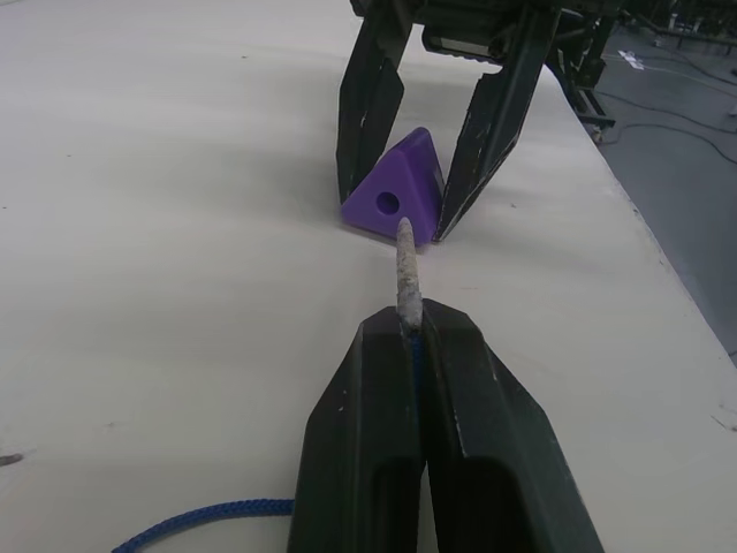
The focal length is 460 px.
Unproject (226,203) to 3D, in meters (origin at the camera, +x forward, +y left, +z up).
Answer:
(0.156, 0.049, 0.025)

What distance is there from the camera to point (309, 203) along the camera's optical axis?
6.30 inches

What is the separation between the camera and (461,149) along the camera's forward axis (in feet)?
0.455

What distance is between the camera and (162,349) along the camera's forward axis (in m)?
0.108

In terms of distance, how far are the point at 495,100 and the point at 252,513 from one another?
12.2cm

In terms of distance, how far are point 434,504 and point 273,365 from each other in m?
0.052

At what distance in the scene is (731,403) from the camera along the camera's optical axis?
113mm

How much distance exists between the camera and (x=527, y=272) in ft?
0.470

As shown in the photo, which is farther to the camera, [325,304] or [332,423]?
[325,304]

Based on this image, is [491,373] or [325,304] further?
[325,304]

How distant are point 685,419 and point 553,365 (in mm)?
32

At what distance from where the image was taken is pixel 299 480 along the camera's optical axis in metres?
0.062

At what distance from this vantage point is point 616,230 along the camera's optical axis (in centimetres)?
16.9

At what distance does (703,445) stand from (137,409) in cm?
12.7

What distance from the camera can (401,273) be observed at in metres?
0.103

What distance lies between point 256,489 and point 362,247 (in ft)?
0.259

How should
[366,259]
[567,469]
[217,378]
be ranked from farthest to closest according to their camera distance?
[366,259] > [217,378] > [567,469]

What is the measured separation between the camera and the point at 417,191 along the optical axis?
134mm

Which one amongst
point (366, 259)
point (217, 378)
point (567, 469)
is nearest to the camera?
point (567, 469)

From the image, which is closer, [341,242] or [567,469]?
[567,469]

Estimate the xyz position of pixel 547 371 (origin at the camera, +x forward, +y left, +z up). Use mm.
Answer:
(115, -46, -25)

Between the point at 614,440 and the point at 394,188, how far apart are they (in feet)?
0.284

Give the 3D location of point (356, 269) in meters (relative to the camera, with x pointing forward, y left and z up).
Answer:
(0.136, 0.004, 0.002)
